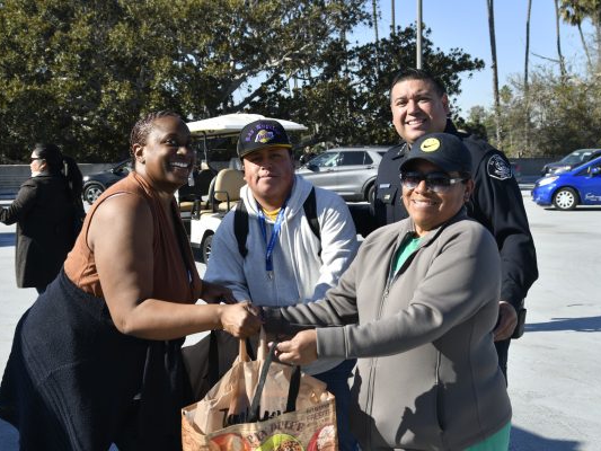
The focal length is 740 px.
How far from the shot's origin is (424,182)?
2.24 metres

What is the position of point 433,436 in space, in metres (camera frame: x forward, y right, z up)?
(2.16, 0.39, -0.62)

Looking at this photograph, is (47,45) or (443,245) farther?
(47,45)

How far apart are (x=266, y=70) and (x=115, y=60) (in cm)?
593

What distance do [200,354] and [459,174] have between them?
1.10m

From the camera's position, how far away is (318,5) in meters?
28.3

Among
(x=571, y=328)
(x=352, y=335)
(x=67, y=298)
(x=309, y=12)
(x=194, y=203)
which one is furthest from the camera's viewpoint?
(x=309, y=12)

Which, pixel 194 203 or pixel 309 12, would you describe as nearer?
pixel 194 203

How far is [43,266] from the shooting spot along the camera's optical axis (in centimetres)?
576

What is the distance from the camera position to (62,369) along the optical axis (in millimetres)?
2409

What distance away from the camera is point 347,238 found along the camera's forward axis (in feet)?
9.15

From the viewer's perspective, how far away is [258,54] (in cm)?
2856

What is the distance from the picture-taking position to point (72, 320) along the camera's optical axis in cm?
240

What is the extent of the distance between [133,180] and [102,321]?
48 cm

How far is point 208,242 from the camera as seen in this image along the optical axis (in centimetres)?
1061

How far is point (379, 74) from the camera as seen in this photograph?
31.2m

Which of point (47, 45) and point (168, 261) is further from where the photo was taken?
point (47, 45)

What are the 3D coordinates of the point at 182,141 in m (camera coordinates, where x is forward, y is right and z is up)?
(2.57, -0.41, 0.29)

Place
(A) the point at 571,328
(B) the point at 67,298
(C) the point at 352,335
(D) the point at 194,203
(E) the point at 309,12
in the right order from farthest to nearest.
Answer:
(E) the point at 309,12, (D) the point at 194,203, (A) the point at 571,328, (B) the point at 67,298, (C) the point at 352,335

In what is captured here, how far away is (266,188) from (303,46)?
2663 centimetres

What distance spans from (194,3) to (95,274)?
26.1 m

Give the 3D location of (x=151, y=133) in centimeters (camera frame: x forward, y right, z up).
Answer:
(255, -52, 32)

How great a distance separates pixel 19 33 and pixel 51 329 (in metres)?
28.7
